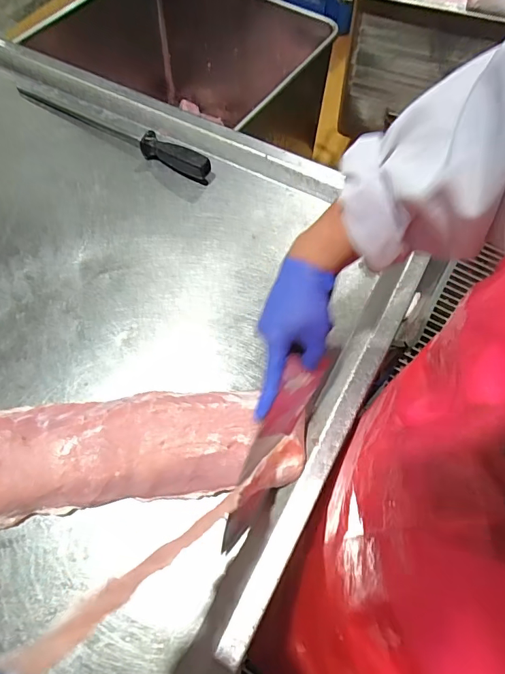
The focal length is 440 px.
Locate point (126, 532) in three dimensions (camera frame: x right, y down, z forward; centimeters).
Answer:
(-14.2, 22.0, 49.7)

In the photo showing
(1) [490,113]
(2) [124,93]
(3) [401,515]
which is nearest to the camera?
(3) [401,515]

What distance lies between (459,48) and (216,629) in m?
1.63

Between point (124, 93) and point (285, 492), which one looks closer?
point (285, 492)

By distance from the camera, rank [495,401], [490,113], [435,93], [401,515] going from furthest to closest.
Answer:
1. [435,93]
2. [490,113]
3. [401,515]
4. [495,401]

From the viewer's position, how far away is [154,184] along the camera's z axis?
705mm

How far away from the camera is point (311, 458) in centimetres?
50.7

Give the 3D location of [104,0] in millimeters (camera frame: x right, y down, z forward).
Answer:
(-437, -995, 1298)

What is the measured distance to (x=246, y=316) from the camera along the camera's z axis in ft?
2.01

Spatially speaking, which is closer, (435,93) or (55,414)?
(435,93)

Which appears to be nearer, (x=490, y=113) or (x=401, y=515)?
(x=401, y=515)

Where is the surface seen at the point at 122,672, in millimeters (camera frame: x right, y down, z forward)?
(-131, 336, 440)

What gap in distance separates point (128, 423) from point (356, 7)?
1430 mm

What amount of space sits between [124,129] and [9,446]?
1.745 feet

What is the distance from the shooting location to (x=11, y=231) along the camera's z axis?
670 millimetres

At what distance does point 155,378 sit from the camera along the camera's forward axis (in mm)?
571

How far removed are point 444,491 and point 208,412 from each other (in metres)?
0.30

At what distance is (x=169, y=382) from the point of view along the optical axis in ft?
1.86

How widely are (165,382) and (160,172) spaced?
361 mm

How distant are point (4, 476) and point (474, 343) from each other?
487 millimetres

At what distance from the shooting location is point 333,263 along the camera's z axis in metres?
0.44

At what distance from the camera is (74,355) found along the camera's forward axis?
0.59 metres

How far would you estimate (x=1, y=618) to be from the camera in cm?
46.3
